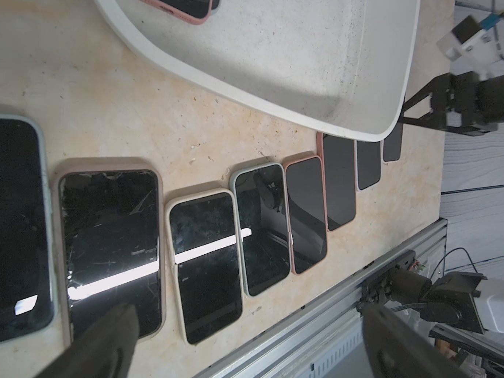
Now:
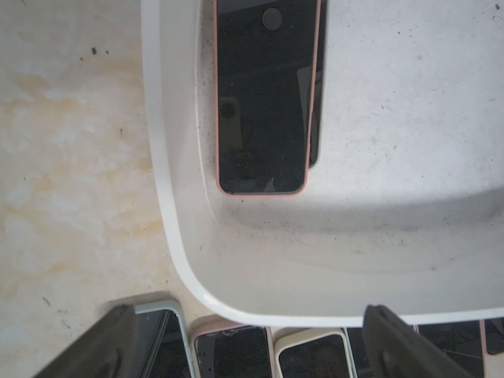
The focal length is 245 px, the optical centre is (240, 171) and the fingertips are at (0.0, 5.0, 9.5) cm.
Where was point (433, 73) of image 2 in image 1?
out of view
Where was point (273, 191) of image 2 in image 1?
[180, 12]
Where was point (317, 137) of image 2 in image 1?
out of view
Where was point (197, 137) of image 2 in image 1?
out of view
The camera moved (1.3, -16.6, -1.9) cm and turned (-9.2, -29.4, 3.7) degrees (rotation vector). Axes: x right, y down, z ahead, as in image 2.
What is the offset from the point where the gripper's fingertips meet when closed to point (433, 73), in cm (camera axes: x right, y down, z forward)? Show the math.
Match in image 1: out of view, so can't triangulate
Depth by eye ≈ 20.1 cm
Right of the camera ≈ 15.8 cm
Down from the camera ≈ -7.6 cm
Offset = (right, down, depth) - fingertips = (15.8, -7.6, 20.1) - (0.0, 5.0, 9.5) = (15.8, -12.6, 10.6) cm
Would the fingertips close on that exact spot? no
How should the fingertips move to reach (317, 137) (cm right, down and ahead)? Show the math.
Match in image 1: out of view, so can't triangulate
Depth by eye ≈ 19.9 cm
Right of the camera ≈ 6.2 cm
Down from the camera ≈ -2.6 cm
Offset = (right, down, depth) - fingertips = (6.2, -2.6, 19.9) - (0.0, 5.0, 9.5) = (6.2, -7.6, 10.4) cm
Would the fingertips close on that exact spot? no
